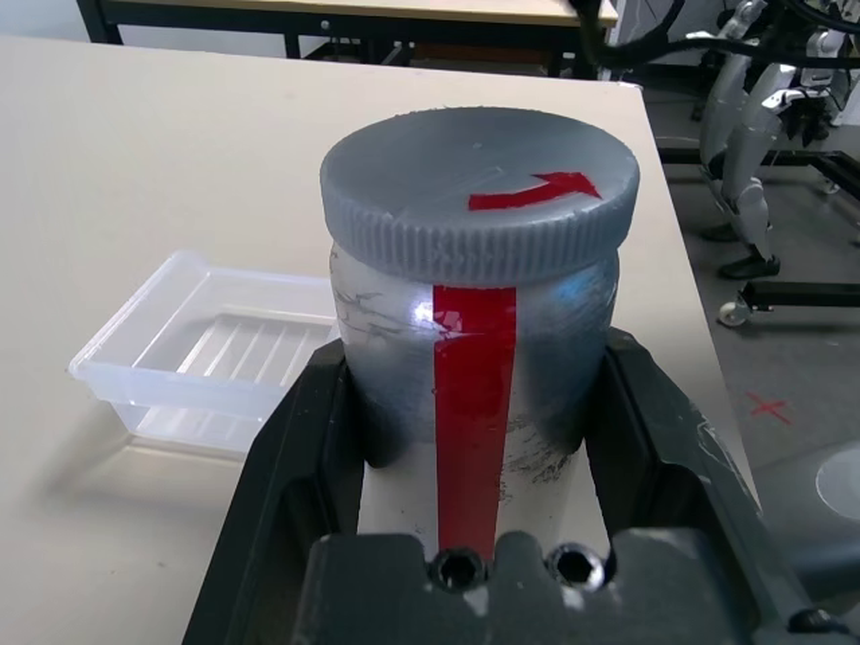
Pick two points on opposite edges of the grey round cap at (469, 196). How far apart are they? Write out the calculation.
Real size ~ 4.6 cm
Edges: (323, 196), (634, 196)
Size in pixels = 634 - 323 = 311 px
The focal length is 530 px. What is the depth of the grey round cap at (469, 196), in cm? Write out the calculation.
Distance = focal length * real size / size in pixels = 530 * 4.6 / 311 = 7.8 cm
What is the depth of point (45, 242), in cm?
32.6
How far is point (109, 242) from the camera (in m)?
0.334
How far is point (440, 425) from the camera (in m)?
0.090
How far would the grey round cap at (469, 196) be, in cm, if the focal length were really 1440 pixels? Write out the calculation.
Distance = focal length * real size / size in pixels = 1440 * 4.6 / 311 = 21.3 cm
